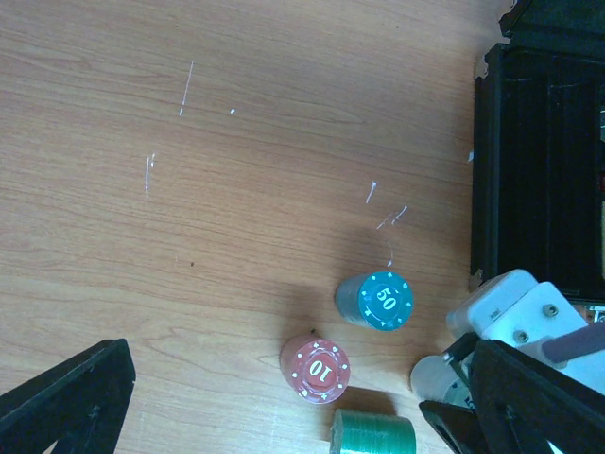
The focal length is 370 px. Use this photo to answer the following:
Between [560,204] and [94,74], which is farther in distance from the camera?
[560,204]

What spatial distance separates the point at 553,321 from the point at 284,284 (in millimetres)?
178

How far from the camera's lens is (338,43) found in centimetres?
31.2

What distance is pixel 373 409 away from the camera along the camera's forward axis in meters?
0.287

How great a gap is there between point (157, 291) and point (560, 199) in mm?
338

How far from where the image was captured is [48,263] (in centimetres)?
26.9

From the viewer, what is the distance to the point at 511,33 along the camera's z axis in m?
0.285

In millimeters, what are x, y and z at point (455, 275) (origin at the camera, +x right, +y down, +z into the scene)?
(129, 39, 305)

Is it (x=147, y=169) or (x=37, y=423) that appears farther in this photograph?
(x=147, y=169)

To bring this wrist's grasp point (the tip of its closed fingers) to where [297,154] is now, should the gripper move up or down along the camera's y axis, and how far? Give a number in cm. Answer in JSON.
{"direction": "up", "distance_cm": 9.4}

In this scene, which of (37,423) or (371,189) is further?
(371,189)

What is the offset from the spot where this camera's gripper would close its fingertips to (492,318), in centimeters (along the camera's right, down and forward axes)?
(8.3, 0.4, 6.4)

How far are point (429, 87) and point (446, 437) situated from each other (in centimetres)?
26.5

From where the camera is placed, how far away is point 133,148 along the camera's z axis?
0.284 meters

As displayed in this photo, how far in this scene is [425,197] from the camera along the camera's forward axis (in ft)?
1.010

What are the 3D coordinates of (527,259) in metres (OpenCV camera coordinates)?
(0.188, 0.025, 0.301)

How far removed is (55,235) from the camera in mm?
272

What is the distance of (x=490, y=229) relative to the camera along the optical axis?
0.281m

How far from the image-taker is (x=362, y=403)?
0.286m

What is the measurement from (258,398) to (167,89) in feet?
0.821

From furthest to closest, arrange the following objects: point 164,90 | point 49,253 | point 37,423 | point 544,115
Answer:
point 544,115
point 164,90
point 49,253
point 37,423

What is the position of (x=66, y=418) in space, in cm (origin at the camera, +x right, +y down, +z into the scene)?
(-4.4, 3.6, 7.0)

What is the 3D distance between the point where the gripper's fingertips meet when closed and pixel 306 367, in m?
0.144

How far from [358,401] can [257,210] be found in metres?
0.168

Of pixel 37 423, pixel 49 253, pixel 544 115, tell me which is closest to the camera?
pixel 37 423

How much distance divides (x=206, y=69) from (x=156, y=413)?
267mm

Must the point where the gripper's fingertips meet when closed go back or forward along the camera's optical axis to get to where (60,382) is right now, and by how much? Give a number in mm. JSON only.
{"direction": "back", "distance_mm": 27}
